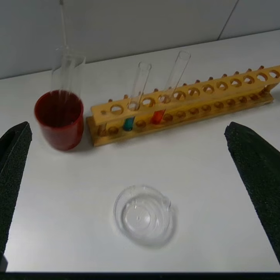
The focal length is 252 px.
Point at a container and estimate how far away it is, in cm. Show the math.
Pixel: (144, 214)
Edges: (118, 195), (172, 236)
Span in the image = sqrt((172 - 118)^2 + (236 - 195)^2) = 68 px
Real span: about 11.2 cm
Depth = focal length * real span / span in the image = 252 * 11.2 / 68 = 41.5 cm
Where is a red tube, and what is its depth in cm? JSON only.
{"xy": [160, 114], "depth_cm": 48.1}
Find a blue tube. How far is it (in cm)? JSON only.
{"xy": [130, 117], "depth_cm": 43.1}
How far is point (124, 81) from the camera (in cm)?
57.7
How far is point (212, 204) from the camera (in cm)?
44.2
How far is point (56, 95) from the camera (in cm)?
44.6
